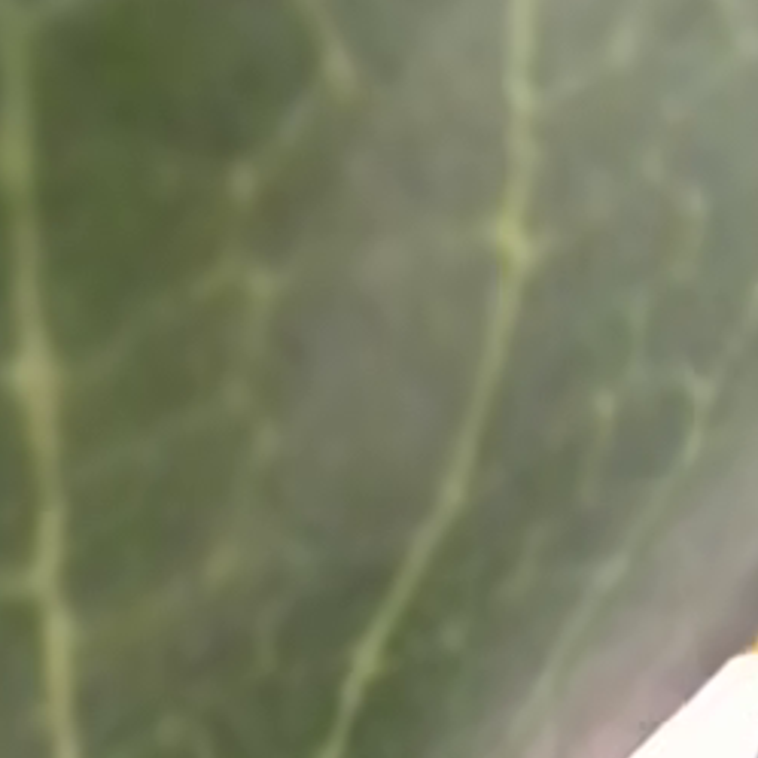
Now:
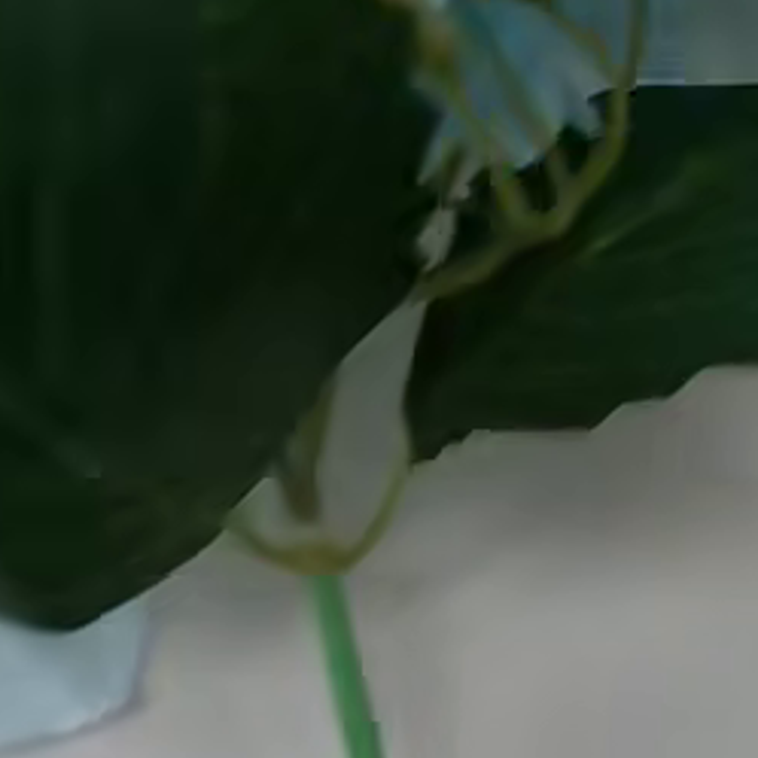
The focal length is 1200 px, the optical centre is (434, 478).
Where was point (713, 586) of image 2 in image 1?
out of view
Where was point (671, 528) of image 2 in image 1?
out of view
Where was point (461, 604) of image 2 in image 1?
out of view
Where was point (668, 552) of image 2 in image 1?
out of view
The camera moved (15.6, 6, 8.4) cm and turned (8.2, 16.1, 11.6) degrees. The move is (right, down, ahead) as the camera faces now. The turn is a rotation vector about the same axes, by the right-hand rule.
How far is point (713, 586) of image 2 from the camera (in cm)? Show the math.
Same point in image 1: out of view, so can't triangulate
Depth ≈ 19.1 cm
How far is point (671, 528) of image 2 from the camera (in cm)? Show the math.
Same point in image 1: out of view, so can't triangulate
Depth ≈ 18.8 cm
